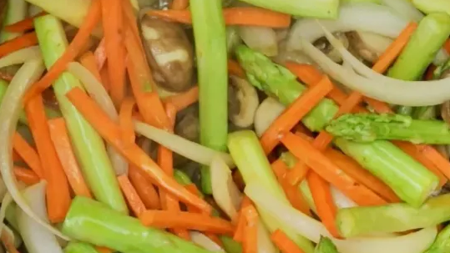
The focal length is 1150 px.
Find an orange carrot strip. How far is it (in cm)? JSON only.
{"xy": [231, 17], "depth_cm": 40.2}
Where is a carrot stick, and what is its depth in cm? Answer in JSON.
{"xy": [131, 149], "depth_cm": 38.9}
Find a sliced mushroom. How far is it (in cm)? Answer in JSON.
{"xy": [168, 53], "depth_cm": 39.5}
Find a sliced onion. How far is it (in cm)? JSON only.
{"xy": [411, 88], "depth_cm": 39.2}
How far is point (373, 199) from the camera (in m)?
0.40
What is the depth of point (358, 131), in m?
0.39
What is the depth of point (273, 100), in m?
0.41
